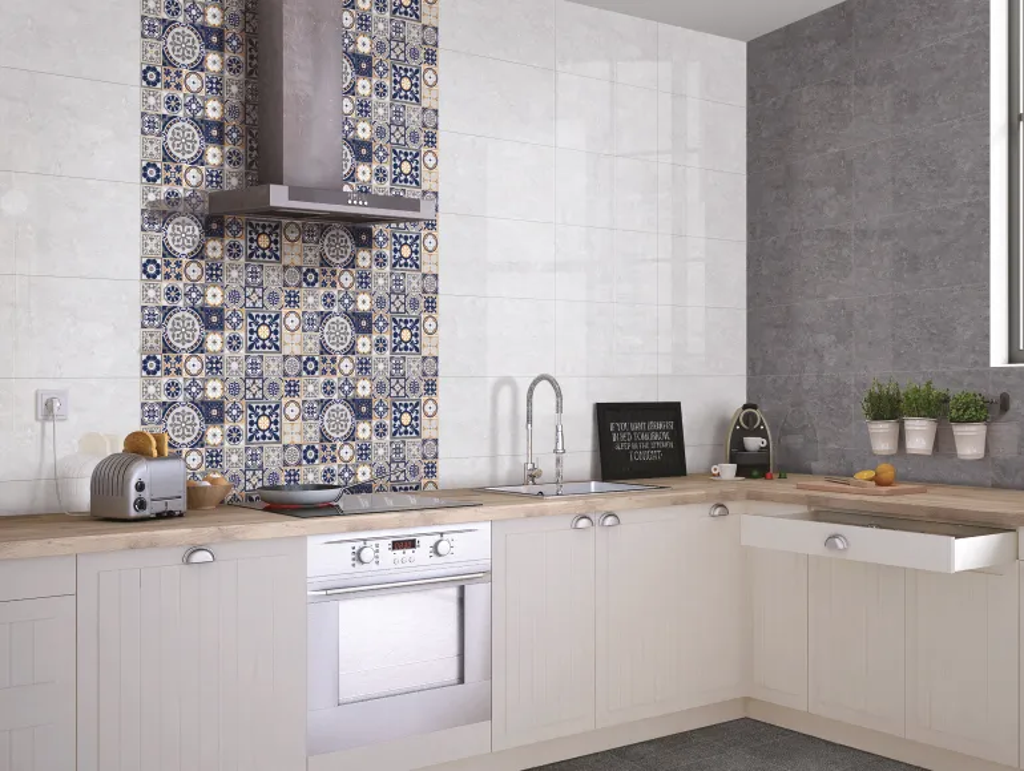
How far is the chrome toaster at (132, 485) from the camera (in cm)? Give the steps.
Edges: (90, 485), (186, 485)
True span ≈ 26.0 cm
Apparent span = 186 − 90 = 96 px
Focal length ≈ 1090 px
Distance from the camera = focal length × true span ÷ apparent span = 1090 × 26.0 ÷ 96 = 295.2 cm
